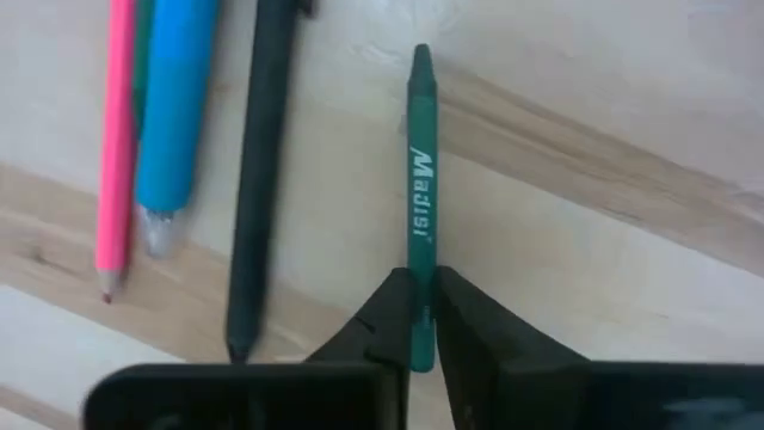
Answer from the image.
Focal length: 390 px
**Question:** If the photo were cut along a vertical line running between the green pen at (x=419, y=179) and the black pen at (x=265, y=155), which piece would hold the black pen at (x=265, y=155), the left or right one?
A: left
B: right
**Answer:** A

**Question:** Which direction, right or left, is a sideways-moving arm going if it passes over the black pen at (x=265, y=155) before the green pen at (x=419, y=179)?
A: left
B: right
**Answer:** B

